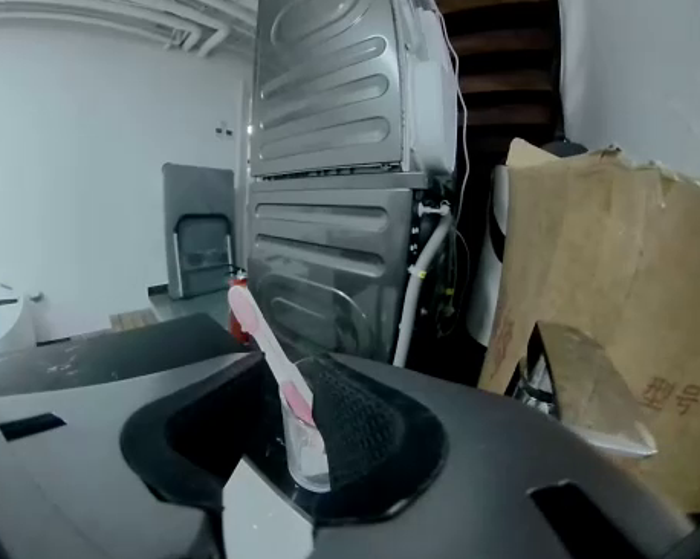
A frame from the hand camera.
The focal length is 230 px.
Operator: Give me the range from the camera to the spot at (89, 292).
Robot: 105.3 cm
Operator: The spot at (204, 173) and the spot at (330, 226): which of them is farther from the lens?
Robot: the spot at (204, 173)
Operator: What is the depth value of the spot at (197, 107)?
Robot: 132.0 cm
